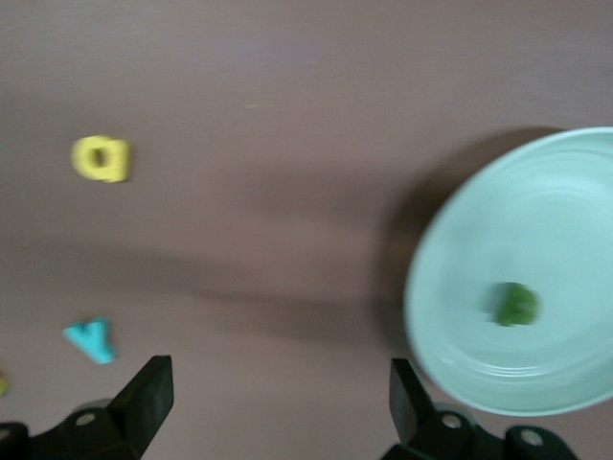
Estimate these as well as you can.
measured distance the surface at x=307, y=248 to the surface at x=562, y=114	174 millimeters
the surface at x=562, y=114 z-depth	220 millimeters
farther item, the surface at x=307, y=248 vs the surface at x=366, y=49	The surface at x=307, y=248
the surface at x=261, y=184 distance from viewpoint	226 millimeters
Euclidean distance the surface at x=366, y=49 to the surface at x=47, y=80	176 millimeters
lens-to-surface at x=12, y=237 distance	229 millimeters
